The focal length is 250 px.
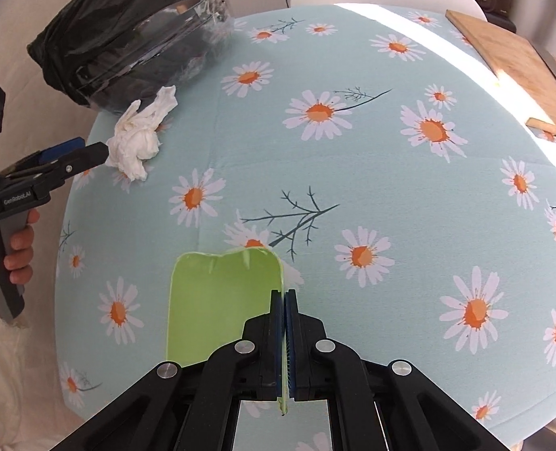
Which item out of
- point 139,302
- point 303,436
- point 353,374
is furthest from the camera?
point 139,302

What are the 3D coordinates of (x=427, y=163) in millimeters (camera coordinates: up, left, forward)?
(51, -120, 170)

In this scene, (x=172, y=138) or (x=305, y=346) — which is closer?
(x=305, y=346)

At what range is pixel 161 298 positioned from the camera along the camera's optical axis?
183 millimetres

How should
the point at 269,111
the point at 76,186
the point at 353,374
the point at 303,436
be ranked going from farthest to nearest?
the point at 76,186 → the point at 269,111 → the point at 303,436 → the point at 353,374

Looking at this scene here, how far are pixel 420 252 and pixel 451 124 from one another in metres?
0.130

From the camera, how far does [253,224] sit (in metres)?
0.184

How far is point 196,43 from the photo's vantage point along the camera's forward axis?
20.5 centimetres

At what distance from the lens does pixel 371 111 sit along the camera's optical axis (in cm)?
19.3

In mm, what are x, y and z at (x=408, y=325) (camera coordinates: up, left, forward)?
(-66, -88, 141)

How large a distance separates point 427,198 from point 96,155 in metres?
0.265

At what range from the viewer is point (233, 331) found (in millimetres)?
134

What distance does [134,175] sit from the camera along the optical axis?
0.694ft

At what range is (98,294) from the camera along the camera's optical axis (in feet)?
0.654

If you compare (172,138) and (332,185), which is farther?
(172,138)

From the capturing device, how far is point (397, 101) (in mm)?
191

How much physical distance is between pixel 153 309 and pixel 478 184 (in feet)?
0.960

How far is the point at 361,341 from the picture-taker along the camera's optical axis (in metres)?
0.145

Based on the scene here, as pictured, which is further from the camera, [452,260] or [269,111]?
[269,111]

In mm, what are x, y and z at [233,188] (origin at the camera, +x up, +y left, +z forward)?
(30, 36, 197)

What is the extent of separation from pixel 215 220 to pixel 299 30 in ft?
0.897

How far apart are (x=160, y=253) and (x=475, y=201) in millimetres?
266

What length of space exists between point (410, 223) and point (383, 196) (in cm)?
2.8
